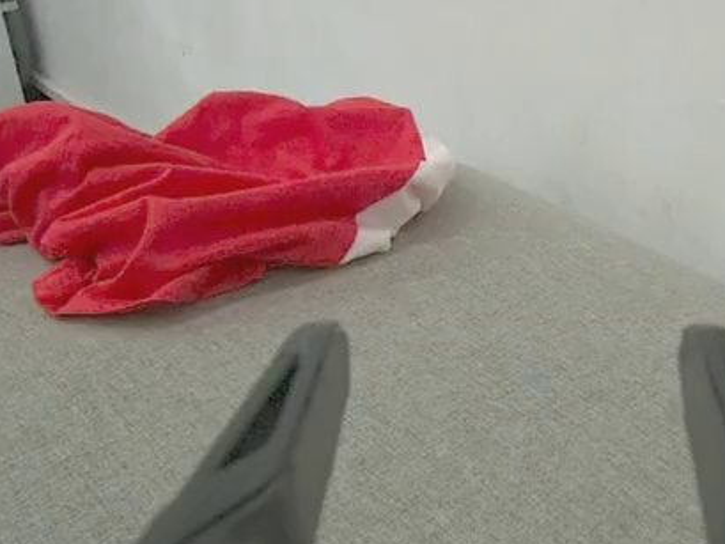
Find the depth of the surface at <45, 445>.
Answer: 0.315 m
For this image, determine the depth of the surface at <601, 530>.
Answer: 0.254 m
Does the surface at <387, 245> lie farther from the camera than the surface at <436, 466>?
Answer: yes
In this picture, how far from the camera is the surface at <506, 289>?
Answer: 0.390 m
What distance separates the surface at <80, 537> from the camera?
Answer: 0.275 m
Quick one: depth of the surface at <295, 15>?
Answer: 0.883 m
